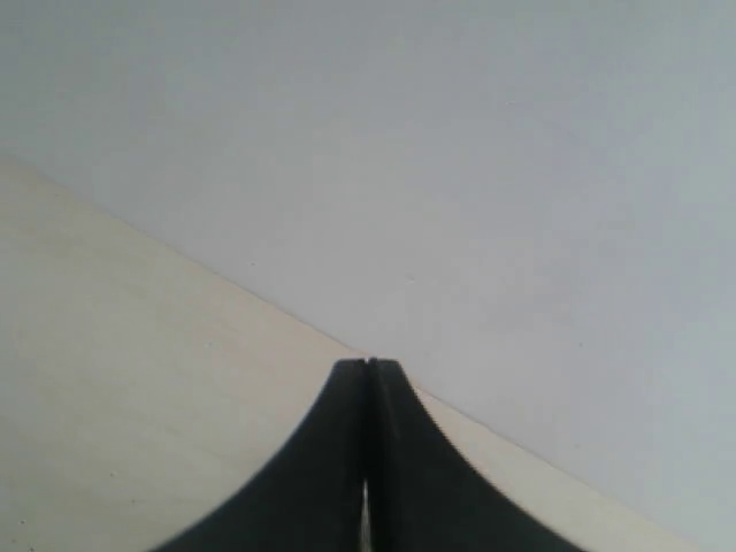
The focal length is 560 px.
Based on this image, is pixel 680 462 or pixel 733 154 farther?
pixel 680 462

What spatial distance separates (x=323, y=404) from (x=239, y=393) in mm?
443

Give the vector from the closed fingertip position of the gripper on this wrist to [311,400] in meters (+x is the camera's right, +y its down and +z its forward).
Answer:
(-0.056, 0.119, 0.450)

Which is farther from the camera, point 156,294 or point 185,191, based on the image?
point 185,191

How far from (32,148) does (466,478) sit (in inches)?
27.36

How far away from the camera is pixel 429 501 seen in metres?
0.07

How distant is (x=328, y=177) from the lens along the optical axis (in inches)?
25.33

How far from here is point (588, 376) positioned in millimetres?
730

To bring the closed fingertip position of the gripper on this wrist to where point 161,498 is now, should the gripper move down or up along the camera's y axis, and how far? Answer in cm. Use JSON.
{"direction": "down", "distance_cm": 12.9}

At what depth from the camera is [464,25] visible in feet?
1.92

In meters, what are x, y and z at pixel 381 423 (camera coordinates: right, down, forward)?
(0.002, 0.028, 0.091)

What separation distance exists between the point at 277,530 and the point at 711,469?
35.56 inches

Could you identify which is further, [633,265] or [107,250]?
[633,265]

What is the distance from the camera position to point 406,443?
83 millimetres

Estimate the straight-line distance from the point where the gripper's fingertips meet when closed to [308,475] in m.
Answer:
0.05

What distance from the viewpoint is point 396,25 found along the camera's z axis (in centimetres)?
58.7

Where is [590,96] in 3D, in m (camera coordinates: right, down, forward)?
(0.241, -0.165, 0.610)

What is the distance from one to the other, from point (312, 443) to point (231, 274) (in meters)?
0.62

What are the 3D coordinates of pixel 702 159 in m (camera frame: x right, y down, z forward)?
(0.372, -0.101, 0.633)

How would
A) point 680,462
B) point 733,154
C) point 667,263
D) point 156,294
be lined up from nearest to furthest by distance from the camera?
point 156,294 < point 733,154 < point 667,263 < point 680,462

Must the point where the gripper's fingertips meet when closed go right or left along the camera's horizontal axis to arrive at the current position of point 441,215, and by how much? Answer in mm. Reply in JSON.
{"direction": "right", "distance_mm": 86}

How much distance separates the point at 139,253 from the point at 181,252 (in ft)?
0.19

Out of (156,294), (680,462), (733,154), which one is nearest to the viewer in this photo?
(156,294)

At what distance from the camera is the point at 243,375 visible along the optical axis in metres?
0.54

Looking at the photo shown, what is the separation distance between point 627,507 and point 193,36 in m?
0.82

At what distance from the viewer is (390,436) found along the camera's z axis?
86mm

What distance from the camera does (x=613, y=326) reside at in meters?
0.70
